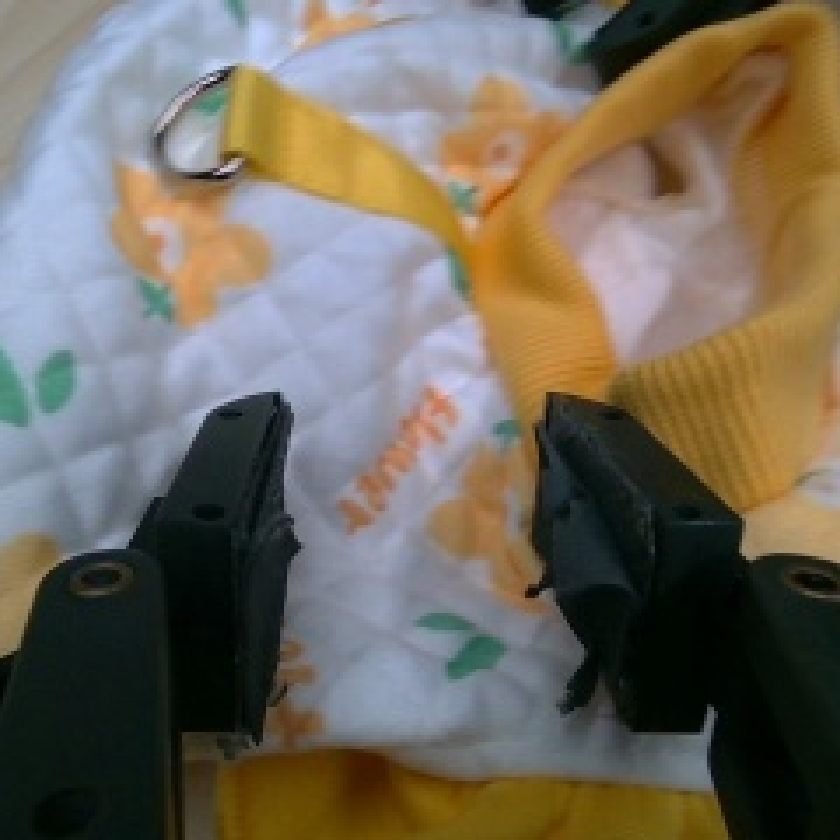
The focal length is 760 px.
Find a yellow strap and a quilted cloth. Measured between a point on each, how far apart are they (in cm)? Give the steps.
Yellow strap: pixel (306, 148), depth ≈ 11.1 cm
Quilted cloth: pixel (152, 302), depth ≈ 10.2 cm
Difference in the image plane ≈ 3.1 cm
Depth difference = 11.1 - 10.2 = 0.9 cm
Distance = √(difference in the image plane² + depth difference²) = √(3.1² + 0.9²) = 3.2 cm
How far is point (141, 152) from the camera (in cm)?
11.7
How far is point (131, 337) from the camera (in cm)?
9.8
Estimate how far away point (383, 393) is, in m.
0.122
